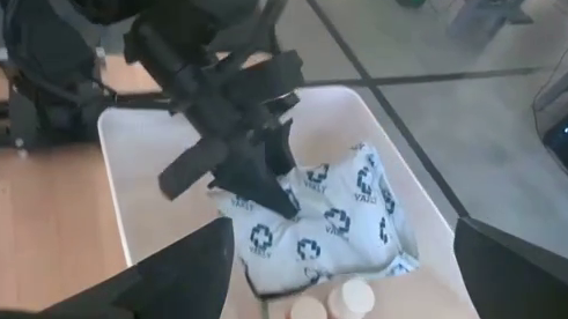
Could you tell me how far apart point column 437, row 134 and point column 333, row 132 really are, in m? 2.014 m
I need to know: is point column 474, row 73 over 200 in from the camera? nope
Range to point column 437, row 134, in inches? 90.7 in
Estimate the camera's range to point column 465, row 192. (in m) 2.058 m
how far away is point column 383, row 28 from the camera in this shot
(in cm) 292.4 cm
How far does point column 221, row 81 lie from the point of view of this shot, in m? 0.301 m
